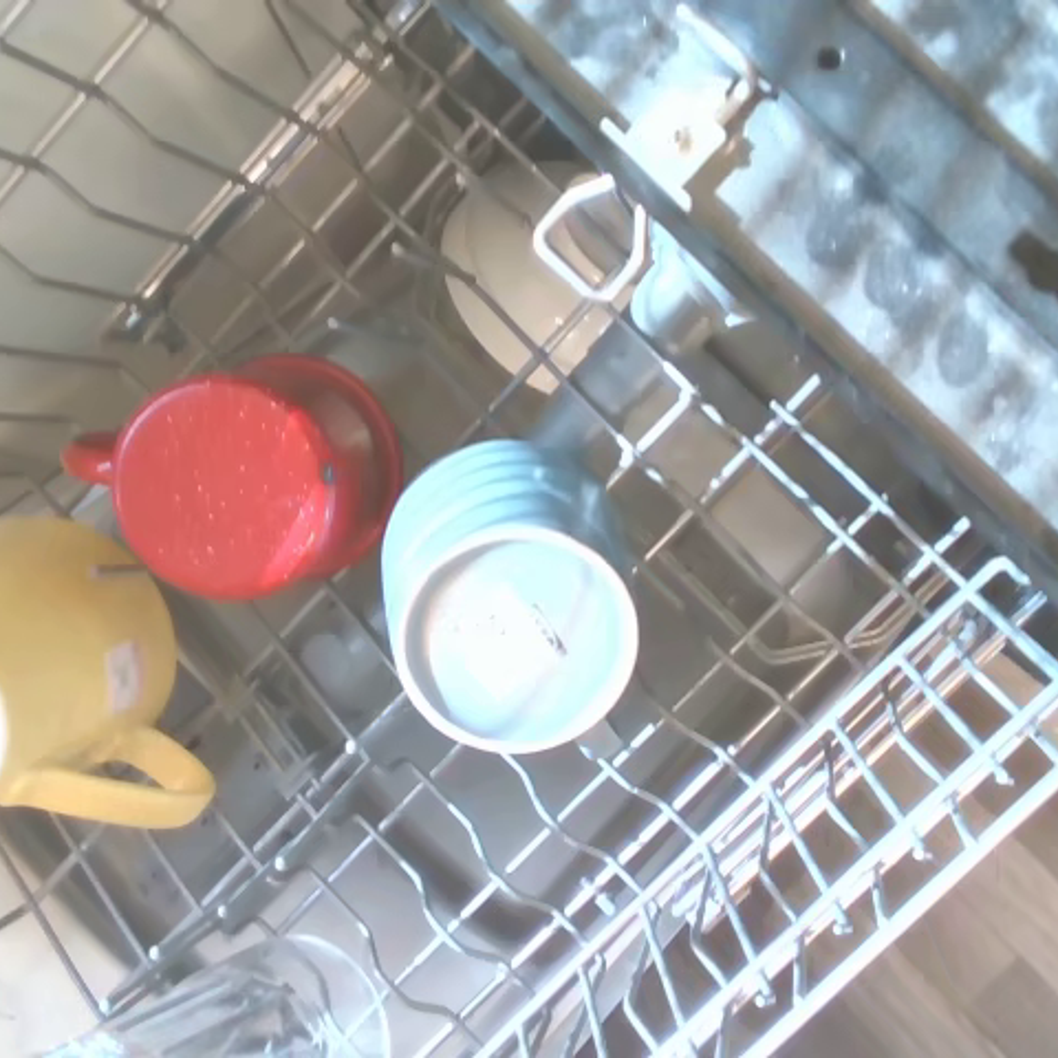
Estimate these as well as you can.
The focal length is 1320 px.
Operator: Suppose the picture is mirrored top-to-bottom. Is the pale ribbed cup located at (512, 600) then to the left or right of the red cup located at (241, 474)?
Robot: Right.
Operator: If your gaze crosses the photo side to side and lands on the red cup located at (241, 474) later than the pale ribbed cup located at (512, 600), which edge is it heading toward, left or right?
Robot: Left.
